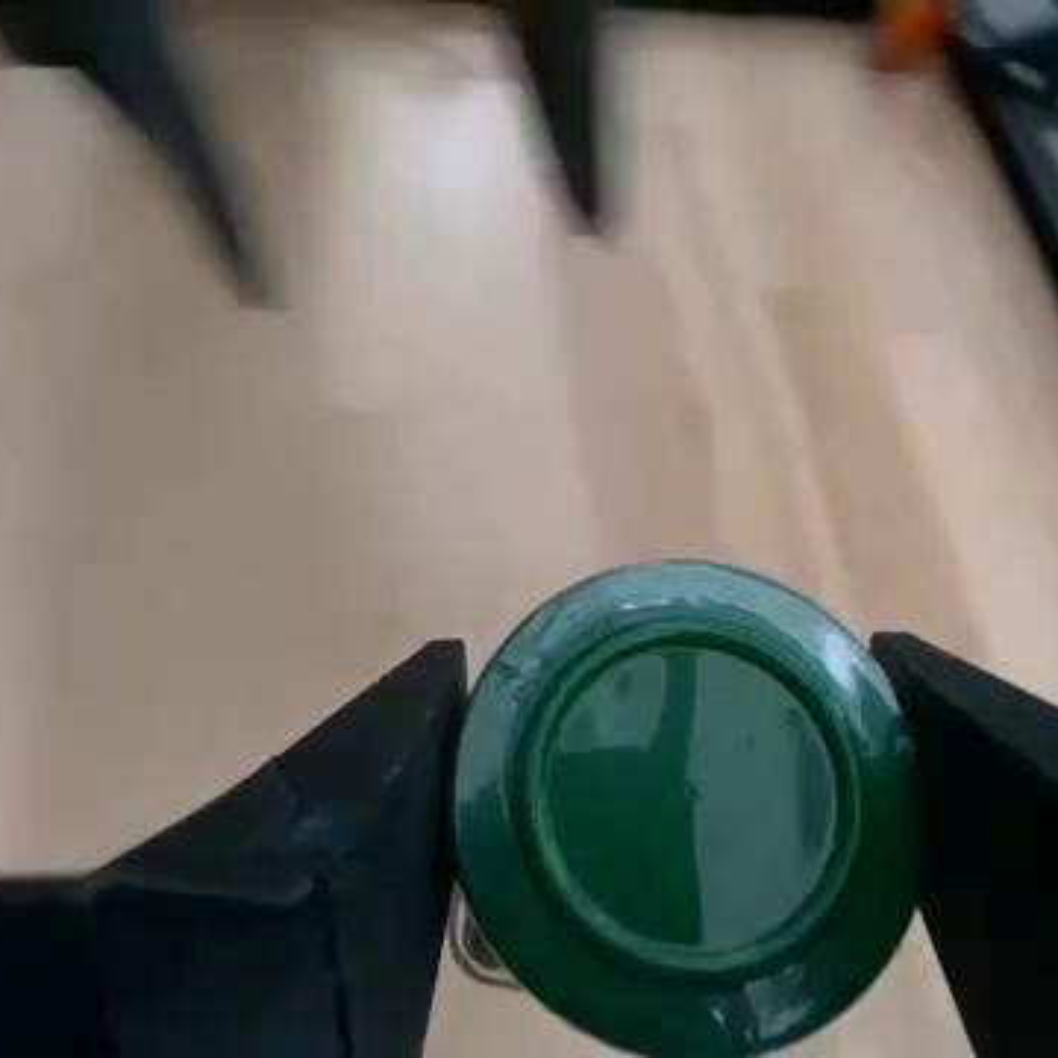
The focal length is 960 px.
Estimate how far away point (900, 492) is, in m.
0.384
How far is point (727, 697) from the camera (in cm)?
8.9
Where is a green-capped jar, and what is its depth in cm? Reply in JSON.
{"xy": [680, 821], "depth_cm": 8.5}
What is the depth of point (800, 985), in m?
0.082
